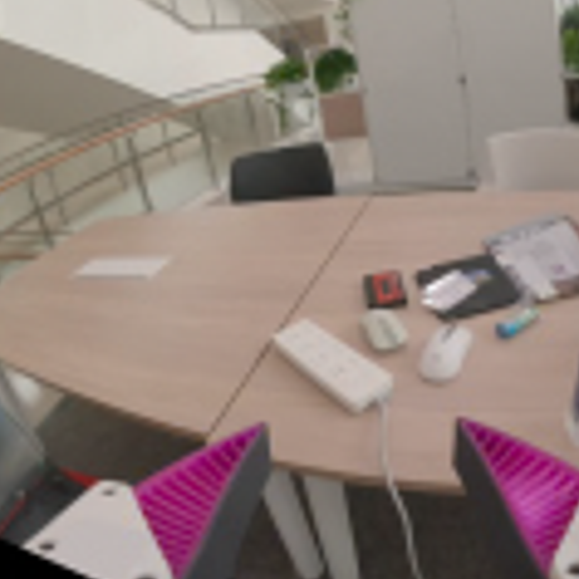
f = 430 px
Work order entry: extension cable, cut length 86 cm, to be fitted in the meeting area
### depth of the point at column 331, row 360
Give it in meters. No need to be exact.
0.7 m from the camera.

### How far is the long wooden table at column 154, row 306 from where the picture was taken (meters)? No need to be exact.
1.0 m or so.

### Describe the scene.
A light wood table holds a white power strip, a white computer mouse, a small red and black item and some papers. Chairs stand on the far side, with pale cabinets, plants and a railing behind them. The gripper's magenta ribbed fingers show at the bottom.

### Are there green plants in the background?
Yes, there are.

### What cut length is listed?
86 cm

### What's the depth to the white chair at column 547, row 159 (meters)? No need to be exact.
It's roughly 1.1 m from the lens.

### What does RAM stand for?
Random access memory

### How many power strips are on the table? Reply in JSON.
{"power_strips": 1}

